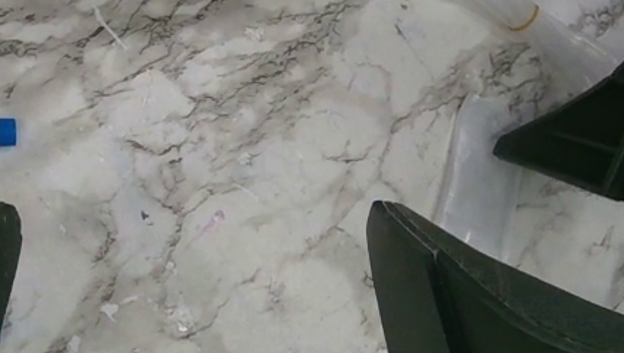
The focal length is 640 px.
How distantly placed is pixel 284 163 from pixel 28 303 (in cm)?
14.7

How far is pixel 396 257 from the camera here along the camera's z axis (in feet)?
0.43

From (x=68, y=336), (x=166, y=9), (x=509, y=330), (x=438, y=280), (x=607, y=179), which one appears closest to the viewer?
(x=509, y=330)

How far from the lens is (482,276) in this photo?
10.3 centimetres

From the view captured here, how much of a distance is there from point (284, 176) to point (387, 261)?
20.7 centimetres

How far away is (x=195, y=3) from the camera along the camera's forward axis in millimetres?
322

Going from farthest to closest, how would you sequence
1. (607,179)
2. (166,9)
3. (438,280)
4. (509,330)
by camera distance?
(607,179) → (166,9) → (438,280) → (509,330)

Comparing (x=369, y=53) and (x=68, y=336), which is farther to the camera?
(x=369, y=53)

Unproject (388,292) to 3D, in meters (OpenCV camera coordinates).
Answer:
(0.016, 0.024, 0.138)

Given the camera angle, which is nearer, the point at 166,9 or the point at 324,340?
the point at 166,9

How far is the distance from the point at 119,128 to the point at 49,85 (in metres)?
0.04

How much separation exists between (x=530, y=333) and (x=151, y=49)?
0.865ft

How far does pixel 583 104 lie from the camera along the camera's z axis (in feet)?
1.20

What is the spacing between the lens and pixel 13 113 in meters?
0.27

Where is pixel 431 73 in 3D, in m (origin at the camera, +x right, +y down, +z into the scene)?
(0.072, -0.064, 0.402)

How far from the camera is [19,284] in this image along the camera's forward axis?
0.881 ft

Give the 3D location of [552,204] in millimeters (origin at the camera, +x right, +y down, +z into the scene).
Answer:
(158, 18, 448)

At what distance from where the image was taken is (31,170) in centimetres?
27.3

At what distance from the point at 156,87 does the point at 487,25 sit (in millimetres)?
235

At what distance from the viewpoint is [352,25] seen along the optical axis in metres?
0.37

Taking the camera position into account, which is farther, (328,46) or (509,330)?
(328,46)

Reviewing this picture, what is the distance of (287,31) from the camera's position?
1.147ft

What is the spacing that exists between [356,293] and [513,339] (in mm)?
282
